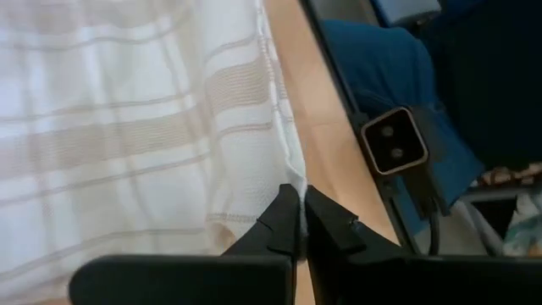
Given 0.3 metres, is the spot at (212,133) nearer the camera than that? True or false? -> true
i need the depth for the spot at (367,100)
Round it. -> around 64 centimetres
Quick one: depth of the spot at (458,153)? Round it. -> around 66 centimetres
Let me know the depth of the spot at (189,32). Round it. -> around 17 centimetres
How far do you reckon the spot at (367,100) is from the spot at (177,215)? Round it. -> around 59 centimetres
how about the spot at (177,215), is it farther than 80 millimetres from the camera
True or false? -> true
